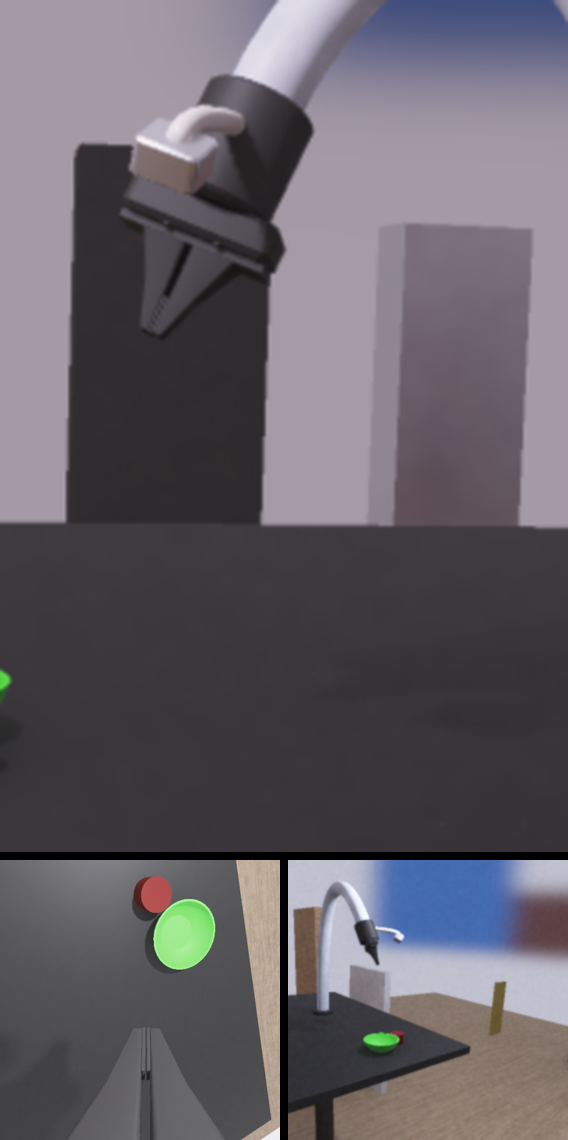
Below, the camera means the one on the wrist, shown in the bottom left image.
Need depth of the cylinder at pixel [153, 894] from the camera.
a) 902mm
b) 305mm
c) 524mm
b
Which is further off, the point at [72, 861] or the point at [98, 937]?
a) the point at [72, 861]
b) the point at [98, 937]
b
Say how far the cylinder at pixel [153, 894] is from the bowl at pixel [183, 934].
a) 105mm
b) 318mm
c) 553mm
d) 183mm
a
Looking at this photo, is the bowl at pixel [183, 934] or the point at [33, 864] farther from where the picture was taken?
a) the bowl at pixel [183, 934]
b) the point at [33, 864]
a
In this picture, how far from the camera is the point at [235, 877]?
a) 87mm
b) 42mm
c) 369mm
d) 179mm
c
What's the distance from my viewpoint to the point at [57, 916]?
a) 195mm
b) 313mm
b
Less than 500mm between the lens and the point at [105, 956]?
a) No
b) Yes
b
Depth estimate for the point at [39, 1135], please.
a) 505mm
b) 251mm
a
